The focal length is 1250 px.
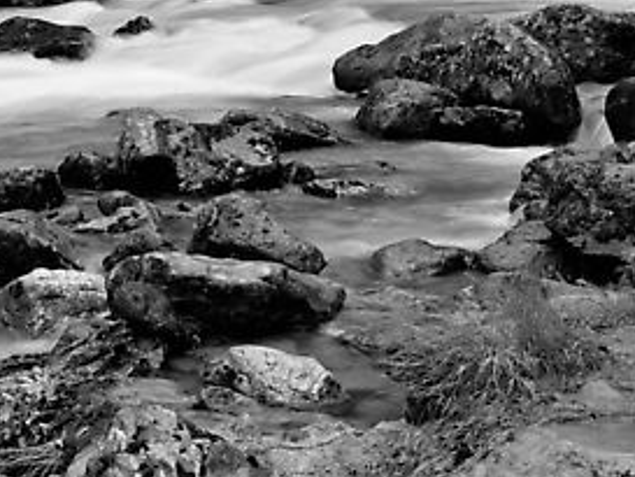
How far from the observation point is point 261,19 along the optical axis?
41.9 ft

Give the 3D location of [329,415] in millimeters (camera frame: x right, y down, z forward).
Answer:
(29, 574, 4176)

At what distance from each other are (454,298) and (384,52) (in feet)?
16.5

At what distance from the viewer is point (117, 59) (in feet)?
36.8

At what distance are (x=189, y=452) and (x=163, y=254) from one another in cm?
134

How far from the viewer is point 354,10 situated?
13.0 m

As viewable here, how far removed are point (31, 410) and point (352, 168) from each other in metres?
3.84

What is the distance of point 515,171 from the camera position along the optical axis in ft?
25.1

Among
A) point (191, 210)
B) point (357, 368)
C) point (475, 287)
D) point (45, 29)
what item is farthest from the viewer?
point (45, 29)

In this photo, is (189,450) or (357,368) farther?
(357,368)

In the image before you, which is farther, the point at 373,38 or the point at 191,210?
the point at 373,38

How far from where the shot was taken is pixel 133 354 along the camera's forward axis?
14.9 ft

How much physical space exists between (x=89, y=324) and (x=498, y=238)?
7.30 ft

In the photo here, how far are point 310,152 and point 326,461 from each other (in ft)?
14.7

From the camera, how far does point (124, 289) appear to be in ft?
15.5

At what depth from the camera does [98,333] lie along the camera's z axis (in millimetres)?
4687

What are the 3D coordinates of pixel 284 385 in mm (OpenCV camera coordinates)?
(-116, 491, 4277)

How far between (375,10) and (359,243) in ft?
23.8

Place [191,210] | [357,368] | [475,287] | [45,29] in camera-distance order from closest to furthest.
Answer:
[357,368]
[475,287]
[191,210]
[45,29]

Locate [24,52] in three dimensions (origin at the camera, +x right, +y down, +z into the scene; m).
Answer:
(-2.65, -1.69, 11.12)

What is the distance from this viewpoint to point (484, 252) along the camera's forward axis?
5.89 meters

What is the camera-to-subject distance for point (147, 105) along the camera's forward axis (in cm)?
970
